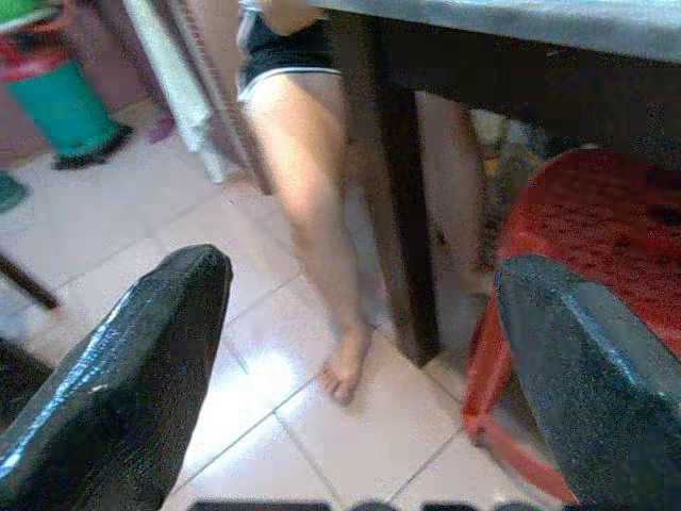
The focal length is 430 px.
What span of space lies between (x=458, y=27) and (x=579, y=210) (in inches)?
10.65

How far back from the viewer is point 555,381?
0.255 feet

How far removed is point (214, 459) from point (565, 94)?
0.869 meters

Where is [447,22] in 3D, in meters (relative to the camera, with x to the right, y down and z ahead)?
(0.075, -0.159, 0.300)

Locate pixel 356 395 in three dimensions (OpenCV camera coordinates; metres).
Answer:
(0.034, 0.297, 0.880)

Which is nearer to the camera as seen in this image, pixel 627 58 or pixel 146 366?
pixel 146 366

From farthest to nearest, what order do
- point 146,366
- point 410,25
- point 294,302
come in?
1. point 294,302
2. point 410,25
3. point 146,366

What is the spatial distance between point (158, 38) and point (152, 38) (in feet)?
0.045

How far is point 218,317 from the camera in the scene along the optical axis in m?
0.098

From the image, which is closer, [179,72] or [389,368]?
[389,368]

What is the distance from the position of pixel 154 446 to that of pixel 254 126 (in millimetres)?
746

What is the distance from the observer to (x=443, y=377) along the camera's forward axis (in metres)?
0.868

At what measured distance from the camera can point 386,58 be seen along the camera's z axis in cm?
42.9

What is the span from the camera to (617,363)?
0.204 feet

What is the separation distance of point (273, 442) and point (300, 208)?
0.487 meters

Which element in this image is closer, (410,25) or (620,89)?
(620,89)

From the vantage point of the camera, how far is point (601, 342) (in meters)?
0.065

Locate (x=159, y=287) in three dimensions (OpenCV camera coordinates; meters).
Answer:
(-0.031, 0.007, 0.075)

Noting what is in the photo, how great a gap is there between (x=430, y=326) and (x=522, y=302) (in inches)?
29.84

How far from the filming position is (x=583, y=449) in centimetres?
7.1

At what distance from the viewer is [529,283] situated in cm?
8.5

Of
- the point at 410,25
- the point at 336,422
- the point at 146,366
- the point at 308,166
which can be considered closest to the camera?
the point at 146,366

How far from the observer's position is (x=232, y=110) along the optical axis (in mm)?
1208
